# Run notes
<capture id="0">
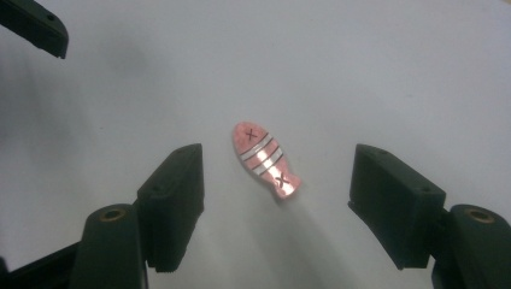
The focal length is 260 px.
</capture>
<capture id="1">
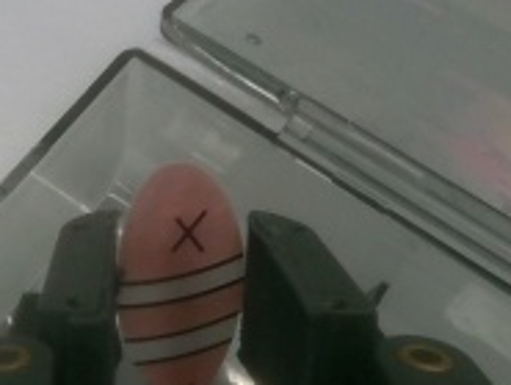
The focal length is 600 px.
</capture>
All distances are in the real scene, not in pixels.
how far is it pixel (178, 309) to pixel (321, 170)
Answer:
3.7 centimetres
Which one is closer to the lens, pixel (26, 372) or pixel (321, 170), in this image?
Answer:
pixel (26, 372)
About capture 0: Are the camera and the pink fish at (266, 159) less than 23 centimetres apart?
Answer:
yes
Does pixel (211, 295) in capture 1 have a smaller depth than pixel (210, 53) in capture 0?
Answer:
yes
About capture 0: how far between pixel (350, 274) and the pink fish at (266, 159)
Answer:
7.5 centimetres
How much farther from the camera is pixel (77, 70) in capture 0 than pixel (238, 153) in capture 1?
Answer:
10.6 centimetres
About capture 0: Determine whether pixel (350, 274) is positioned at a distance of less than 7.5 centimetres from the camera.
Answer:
no
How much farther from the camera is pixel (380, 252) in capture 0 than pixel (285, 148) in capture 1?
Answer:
2.3 centimetres
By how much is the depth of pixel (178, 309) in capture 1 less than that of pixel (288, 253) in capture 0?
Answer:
4.4 centimetres
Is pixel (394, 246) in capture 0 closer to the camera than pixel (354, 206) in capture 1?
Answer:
yes
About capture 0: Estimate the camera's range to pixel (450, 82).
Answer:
20.1 centimetres
